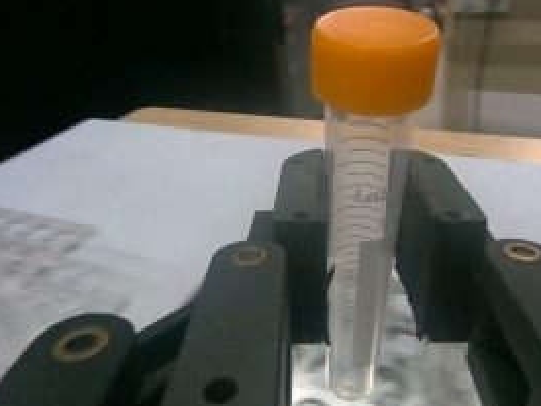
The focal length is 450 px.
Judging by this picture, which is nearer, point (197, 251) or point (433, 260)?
point (433, 260)

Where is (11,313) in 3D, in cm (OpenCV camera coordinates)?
(-15.0, 6.4, 28.2)

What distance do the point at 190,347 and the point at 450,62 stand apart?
1664 mm

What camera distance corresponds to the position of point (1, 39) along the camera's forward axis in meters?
1.022

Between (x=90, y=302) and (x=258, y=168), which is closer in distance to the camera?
(x=90, y=302)

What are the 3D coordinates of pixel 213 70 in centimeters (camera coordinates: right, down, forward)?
(-18.9, -45.3, 154.1)

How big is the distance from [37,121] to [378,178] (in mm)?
1225

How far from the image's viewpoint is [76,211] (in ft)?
1.586

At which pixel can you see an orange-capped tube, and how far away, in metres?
(366, 192), 0.077 metres

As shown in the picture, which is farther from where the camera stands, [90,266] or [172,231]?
[172,231]

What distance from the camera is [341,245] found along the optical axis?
8.8 centimetres

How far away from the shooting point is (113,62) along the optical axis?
1321 mm

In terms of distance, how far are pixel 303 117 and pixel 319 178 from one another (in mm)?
1876

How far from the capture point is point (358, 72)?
2.47 inches

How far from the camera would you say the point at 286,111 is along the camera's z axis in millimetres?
1787

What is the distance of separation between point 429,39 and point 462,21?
1592 mm

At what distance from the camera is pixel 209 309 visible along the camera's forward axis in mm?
62

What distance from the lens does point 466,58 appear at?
145.4cm
